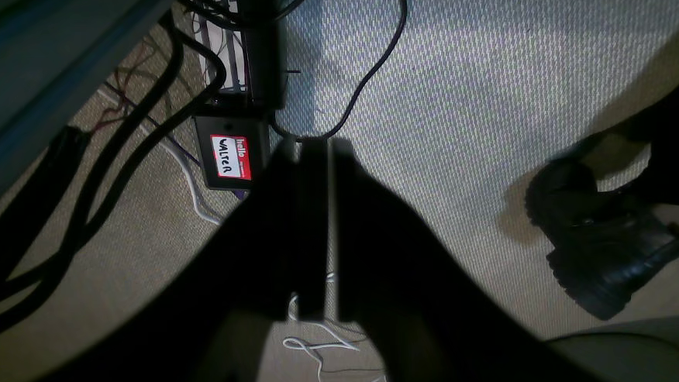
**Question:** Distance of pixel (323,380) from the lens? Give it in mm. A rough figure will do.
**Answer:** 1193 millimetres

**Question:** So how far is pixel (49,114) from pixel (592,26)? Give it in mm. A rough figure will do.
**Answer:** 608 millimetres

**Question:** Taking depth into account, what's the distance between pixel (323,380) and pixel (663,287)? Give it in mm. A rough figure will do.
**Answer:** 849 millimetres

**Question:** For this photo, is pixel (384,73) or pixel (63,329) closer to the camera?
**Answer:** Pixel (384,73)

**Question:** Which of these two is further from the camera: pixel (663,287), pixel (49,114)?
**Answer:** Pixel (663,287)

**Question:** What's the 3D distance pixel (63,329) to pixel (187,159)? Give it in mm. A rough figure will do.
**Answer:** 711 millimetres

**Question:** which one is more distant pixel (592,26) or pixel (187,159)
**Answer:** Pixel (187,159)

